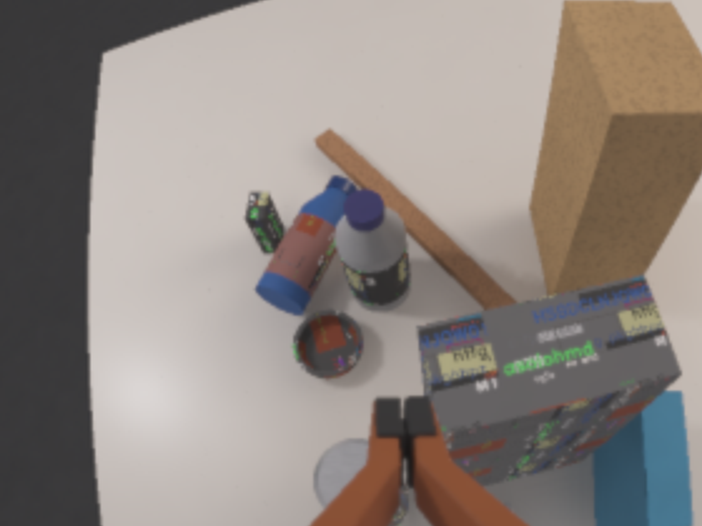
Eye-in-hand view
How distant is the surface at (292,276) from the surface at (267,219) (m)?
0.06
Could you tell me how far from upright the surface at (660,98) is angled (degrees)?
89
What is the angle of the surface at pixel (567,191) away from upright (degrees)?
0
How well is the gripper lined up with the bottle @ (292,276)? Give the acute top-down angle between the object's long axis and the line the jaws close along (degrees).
64
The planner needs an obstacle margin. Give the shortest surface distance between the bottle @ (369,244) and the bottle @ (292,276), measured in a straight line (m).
0.02
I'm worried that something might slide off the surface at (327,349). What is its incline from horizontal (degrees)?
0
